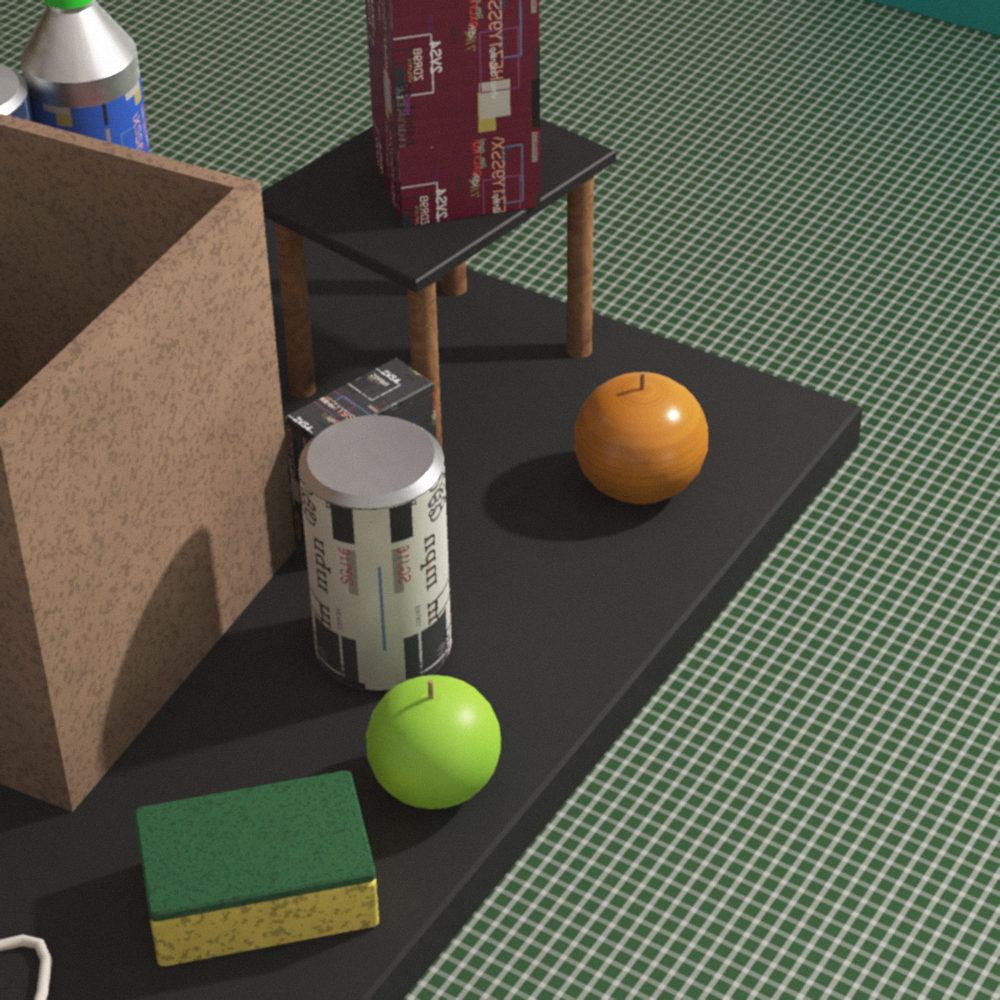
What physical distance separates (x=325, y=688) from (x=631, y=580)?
6.57 inches

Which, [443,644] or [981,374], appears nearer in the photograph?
[443,644]

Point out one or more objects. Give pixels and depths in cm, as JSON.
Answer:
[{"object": "can", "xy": [376, 551], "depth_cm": 106.5}]

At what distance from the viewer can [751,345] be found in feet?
9.02

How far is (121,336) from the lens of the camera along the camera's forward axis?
99.4 cm

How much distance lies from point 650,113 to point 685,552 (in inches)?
79.78

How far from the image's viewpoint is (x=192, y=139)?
311.9 cm

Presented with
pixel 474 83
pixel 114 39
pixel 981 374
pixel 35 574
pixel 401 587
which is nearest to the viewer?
pixel 35 574

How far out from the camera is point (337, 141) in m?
3.11

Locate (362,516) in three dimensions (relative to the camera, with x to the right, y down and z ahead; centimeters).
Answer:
(-6.1, 0.7, 105.2)

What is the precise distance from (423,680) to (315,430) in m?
0.16

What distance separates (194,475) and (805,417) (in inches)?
14.39

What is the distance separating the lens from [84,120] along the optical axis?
136.1 centimetres

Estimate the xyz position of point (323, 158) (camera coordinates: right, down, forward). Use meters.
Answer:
(-0.094, -0.181, 1.251)

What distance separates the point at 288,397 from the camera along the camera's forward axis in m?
1.30

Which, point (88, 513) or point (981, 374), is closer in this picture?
point (88, 513)

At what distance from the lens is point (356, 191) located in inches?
48.28

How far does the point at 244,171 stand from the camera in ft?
10.03
